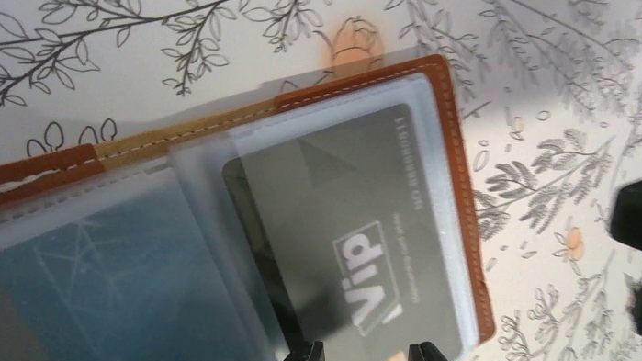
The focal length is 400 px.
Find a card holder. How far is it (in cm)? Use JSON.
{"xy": [300, 184], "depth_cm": 9.6}
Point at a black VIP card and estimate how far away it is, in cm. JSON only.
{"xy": [331, 195], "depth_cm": 10.0}
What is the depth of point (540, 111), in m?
0.157
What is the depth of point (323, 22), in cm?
10.4
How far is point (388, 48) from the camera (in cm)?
11.5
